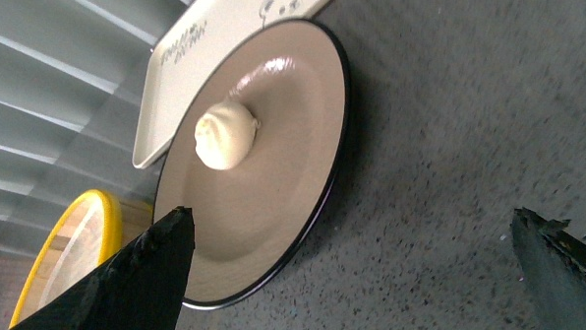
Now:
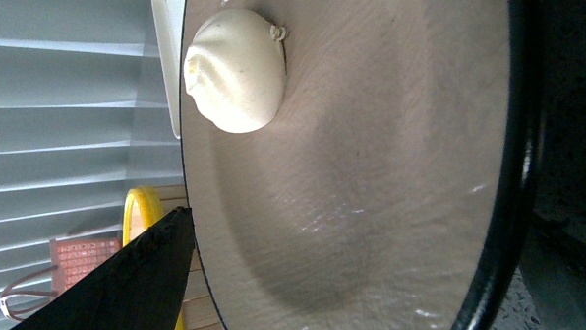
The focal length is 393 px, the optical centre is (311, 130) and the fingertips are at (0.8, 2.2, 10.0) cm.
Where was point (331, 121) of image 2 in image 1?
[270, 173]
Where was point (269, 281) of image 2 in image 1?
[205, 251]
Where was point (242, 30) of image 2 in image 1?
[239, 115]
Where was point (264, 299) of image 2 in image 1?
[199, 260]
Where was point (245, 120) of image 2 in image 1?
[222, 162]
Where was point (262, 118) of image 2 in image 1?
[231, 164]
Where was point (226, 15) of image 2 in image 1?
[233, 104]
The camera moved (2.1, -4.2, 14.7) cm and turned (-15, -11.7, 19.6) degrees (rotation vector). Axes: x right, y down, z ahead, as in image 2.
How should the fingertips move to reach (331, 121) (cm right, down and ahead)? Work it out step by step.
In image 1: (270, 173)
Lens distortion: small
Without the rotation = (270, 173) rotated by (15, 11.7, -19.6) degrees = (349, 69)
Disparity in y = 69 - 121 = -52 px
Pixels from centre = 69 - 130 = -61 px
Depth = (focal length * move down - pixels from centre * move ahead) / disparity = (393 * (-4.2) - (-61) * 14.7) / (-52) = (-1650.6 - (-896.7)) / (-52) = -753.9 / (-52) = 14.5 cm
Right of the camera = (x - centre x) * depth / focal length = (331 - 311) * 14.5 / 393 = 0.7 cm
Down from the camera = (y - centre y) * depth / focal length = (121 - 130) * 14.5 / 393 = -0.3 cm
Offset = (right, down, depth) - fingertips = (0.7, -0.3, 14.5) - (0.8, 2.2, 10.0) = (-0.1, -2.5, 4.5) cm
Is that point where the fingertips would close? no
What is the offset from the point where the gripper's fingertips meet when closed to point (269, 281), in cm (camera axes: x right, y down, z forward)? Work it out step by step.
In image 1: (205, 251)
Lens distortion: small
Without the rotation = (205, 251) rotated by (15, 11.7, -19.6) degrees = (316, 157)
Disparity in y = 157 - 281 = -124 px
Pixels from centre = 157 - 130 = 27 px
Depth = (focal length * move down - pixels from centre * move ahead) / disparity = (393 * (-4.2) - 27 * 14.7) / (-124) = (-1650.6 - 396.9) / (-124) = -2047.5 / (-124) = 16.5 cm
Right of the camera = (x - centre x) * depth / focal length = (269 - 311) * 16.5 / 393 = -1.8 cm
Down from the camera = (y - centre y) * depth / focal length = (281 - 130) * 16.5 / 393 = 6.3 cm
Offset = (right, down, depth) - fingertips = (-1.8, 6.3, 16.5) - (0.8, 2.2, 10.0) = (-2.6, 4.1, 6.5) cm
Is that point where the fingertips would close? no
